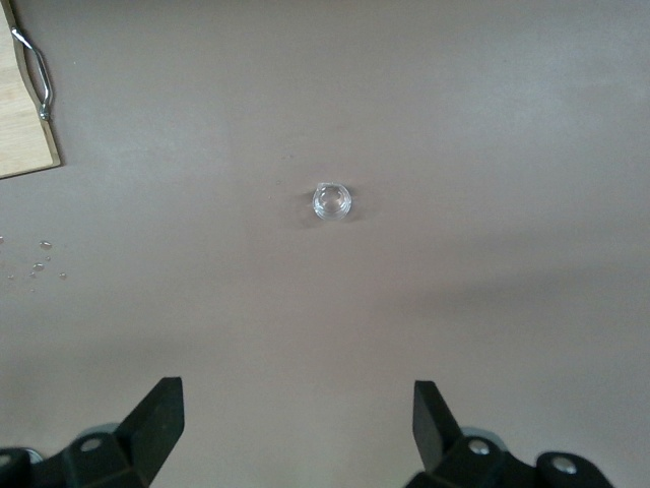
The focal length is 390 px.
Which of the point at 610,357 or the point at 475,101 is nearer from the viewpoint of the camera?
the point at 475,101

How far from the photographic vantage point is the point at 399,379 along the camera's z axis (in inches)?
23.72

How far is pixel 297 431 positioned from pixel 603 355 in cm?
48.7

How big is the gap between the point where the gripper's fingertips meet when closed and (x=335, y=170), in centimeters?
41.7

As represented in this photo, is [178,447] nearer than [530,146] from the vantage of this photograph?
No

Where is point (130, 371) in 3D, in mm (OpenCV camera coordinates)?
(-304, 194, 602)

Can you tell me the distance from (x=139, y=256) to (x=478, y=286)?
0.498 metres

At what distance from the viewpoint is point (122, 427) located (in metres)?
0.120

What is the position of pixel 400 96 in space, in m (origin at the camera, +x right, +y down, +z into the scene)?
(0.099, -0.202, 0.529)

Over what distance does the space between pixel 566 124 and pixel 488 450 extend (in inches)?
22.19

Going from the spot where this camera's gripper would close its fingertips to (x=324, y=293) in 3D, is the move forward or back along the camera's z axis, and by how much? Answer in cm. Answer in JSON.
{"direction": "forward", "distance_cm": 41.5}

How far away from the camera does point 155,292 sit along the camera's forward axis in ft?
1.901

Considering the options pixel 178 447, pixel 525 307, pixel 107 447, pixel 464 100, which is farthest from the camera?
pixel 178 447

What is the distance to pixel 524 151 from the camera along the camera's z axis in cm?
54.2

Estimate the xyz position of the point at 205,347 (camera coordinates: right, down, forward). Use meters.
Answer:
(-0.185, 0.154, 0.594)

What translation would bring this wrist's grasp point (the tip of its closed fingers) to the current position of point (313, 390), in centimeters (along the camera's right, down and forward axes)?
(-1.1, 16.4, 44.3)

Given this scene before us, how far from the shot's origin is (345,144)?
54.1cm

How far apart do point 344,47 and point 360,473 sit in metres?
0.642

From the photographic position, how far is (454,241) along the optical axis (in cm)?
56.4

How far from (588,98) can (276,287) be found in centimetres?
50.4

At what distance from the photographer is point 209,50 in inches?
20.45

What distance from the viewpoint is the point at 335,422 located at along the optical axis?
616 millimetres

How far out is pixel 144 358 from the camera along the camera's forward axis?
0.598 meters

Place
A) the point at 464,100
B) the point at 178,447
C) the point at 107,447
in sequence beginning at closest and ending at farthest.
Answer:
1. the point at 107,447
2. the point at 464,100
3. the point at 178,447

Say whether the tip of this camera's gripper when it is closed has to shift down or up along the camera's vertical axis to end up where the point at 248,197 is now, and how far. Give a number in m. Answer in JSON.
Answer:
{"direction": "up", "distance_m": 0.127}

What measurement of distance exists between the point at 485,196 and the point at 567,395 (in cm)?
34.2
